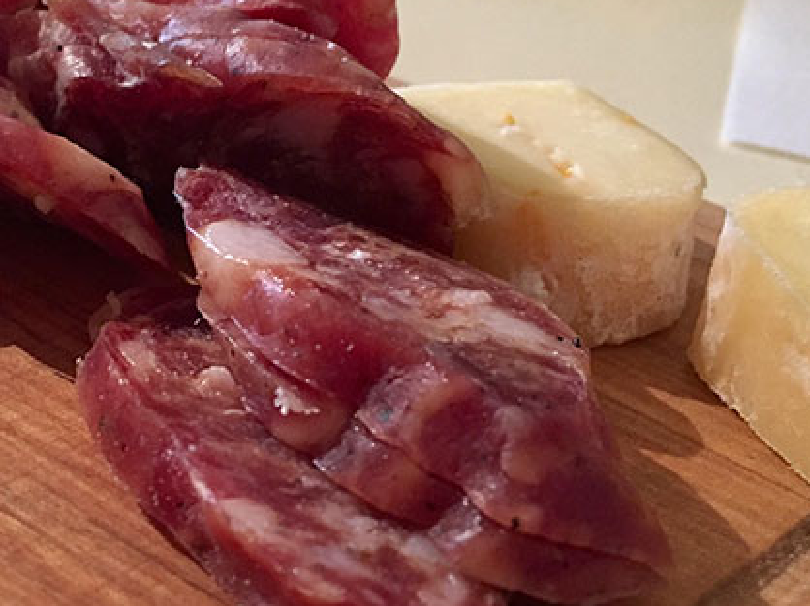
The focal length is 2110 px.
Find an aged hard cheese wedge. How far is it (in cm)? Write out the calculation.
Pixel: (574, 204)
Opposite edges: (458, 84), (679, 312)
Size in pixels = √((679 − 458)² + (312 − 84)²) = 318 px
Real size ≈ 3.9 cm
Depth = focal length × real size / size in pixels = 2110 × 3.9 / 318 = 25.9 cm
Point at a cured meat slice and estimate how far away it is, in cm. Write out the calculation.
Pixel: (425, 363)
Opposite edges: (177, 184), (669, 556)
Size in pixels = √((669 − 177)² + (556 − 184)²) = 617 px
Real size ≈ 6.4 cm
Depth = focal length × real size / size in pixels = 2110 × 6.4 / 617 = 21.9 cm
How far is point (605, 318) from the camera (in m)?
0.261
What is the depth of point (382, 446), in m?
0.216
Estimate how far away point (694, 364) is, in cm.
25.8
